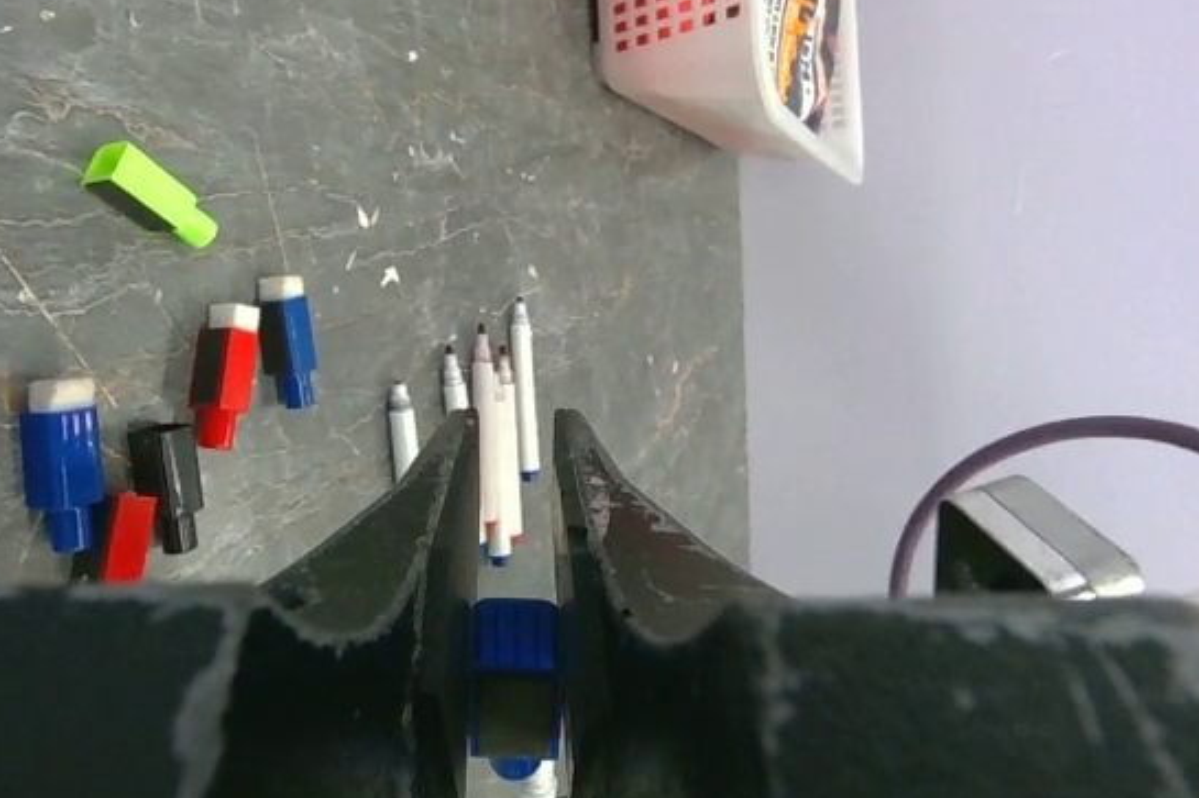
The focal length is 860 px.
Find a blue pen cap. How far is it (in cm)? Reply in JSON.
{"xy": [62, 460], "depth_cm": 19.4}
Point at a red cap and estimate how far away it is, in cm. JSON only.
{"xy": [130, 519], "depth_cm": 20.6}
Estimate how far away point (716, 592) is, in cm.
7.3
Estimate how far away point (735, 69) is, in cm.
43.3
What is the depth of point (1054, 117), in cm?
68.1
